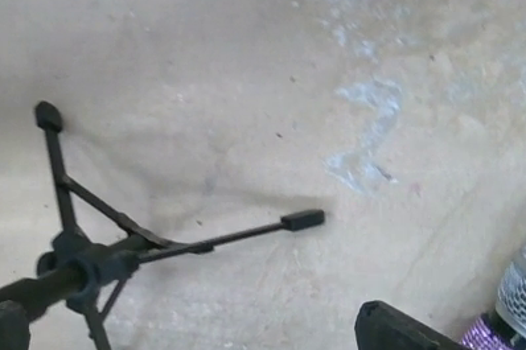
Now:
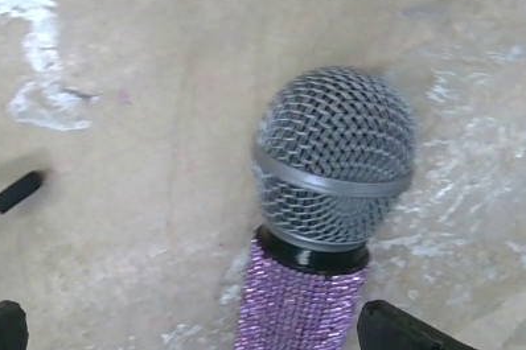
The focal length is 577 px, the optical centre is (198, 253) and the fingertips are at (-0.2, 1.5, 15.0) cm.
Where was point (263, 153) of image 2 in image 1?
[525, 261]
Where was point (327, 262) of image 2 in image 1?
out of view
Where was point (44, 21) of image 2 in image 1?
[385, 117]
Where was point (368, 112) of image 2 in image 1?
out of view
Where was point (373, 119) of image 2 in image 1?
out of view
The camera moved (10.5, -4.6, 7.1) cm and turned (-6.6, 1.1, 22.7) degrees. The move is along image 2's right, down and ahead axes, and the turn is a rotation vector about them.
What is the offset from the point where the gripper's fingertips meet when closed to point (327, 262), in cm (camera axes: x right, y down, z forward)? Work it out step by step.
Same point in image 1: out of view, so can't triangulate
Depth by eye ≈ 18.2 cm
Right of the camera = (x - centre x) * depth / focal length = (327 - 198) * 18.2 / 577 = 4.1 cm
Down from the camera = (y - centre y) * depth / focal length = (262 - 253) * 18.2 / 577 = 0.3 cm
From the fingertips = (right, down, depth) - fingertips = (4.1, 0.3, 18.2) - (-0.2, 1.5, 15.0) = (4.3, -1.2, 3.2) cm
Is that point where the fingertips would close? no
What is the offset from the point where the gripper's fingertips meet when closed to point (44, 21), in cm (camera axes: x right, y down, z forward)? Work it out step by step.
Same point in image 1: (385, 117)
Lens distortion: small
With the camera's turn undone = (385, 117) rotated by (6.6, -1.1, -22.7) degrees = (298, -16)
Parallax in x = 298 - 44 = 254 px
Pixels from centre = 298 - 198 = 100 px
Depth = (focal length * move right - pixels from centre * move ahead) / parallax = (577 * 10.5 - 100 * 7.1) / 254 = (6058.5 - 710) / 254 = 5348.5 / 254 = 21.1 cm
Right of the camera = (x - centre x) * depth / focal length = (44 - 198) * 21.1 / 577 = -5.6 cm
Down from the camera = (y - centre y) * depth / focal length = (21 - 253) * 21.1 / 577 = -8.5 cm
From the fingertips = (right, down, depth) - fingertips = (-5.6, -8.5, 21.1) - (-0.2, 1.5, 15.0) = (-5.4, -10.0, 6.1) cm
Is that point where the fingertips would close? no
